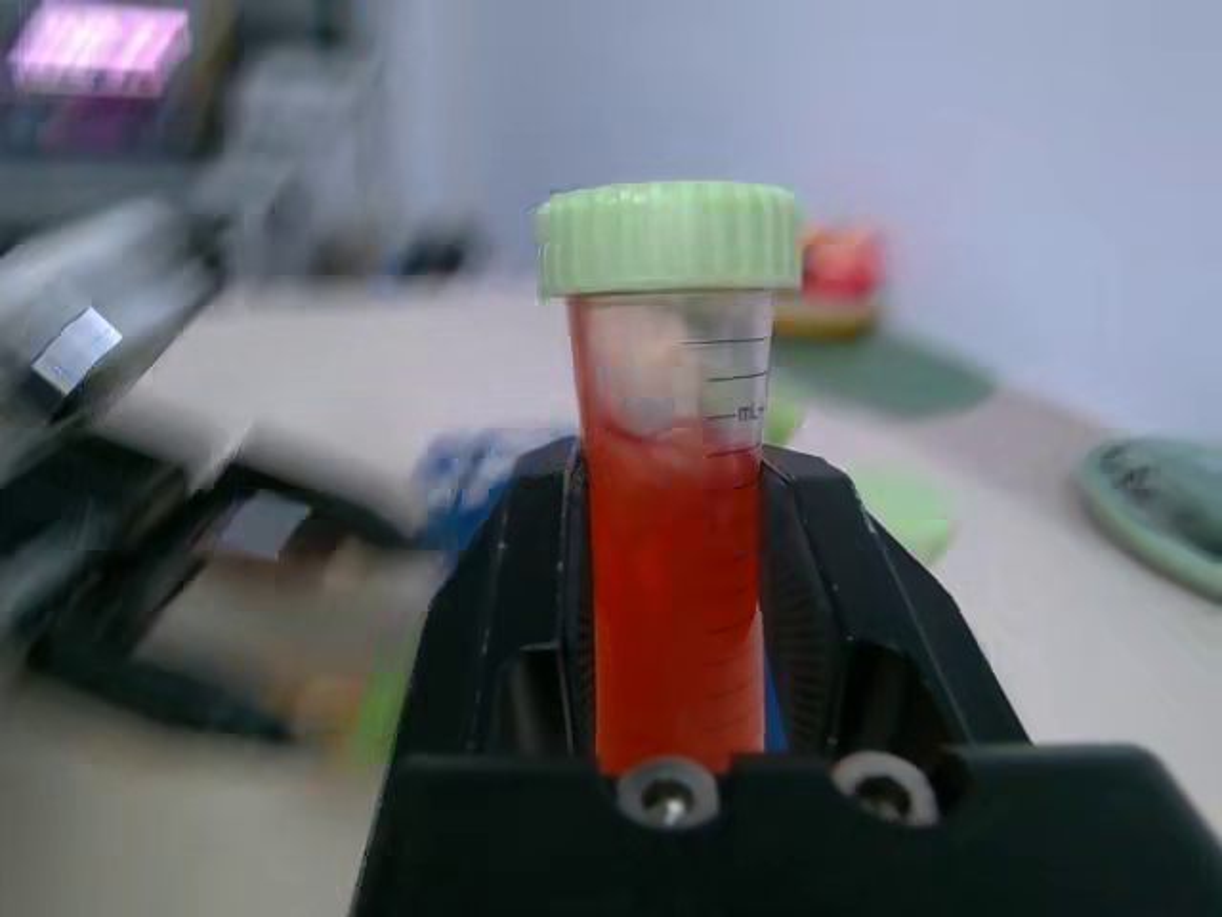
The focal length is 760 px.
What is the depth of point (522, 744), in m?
0.069
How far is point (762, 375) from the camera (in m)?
0.093
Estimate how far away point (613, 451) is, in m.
0.093
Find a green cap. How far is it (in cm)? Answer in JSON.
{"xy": [663, 234], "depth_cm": 8.0}
